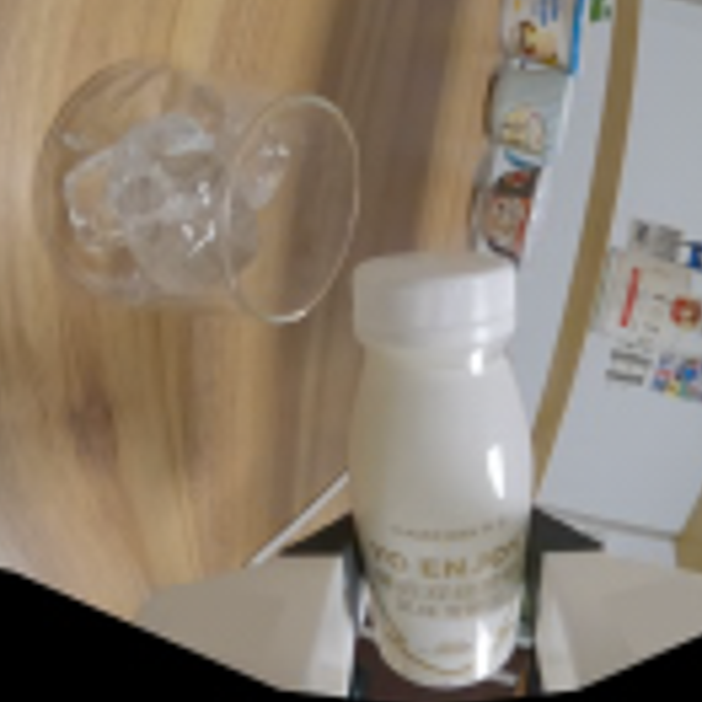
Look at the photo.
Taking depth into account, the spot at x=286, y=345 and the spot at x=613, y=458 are 2103 mm apart.
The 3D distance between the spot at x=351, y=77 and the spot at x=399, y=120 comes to 83 mm.
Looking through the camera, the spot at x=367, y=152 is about 294 mm away.
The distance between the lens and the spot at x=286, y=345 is 284 mm.
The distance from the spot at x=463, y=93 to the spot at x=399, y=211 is 176 mm.
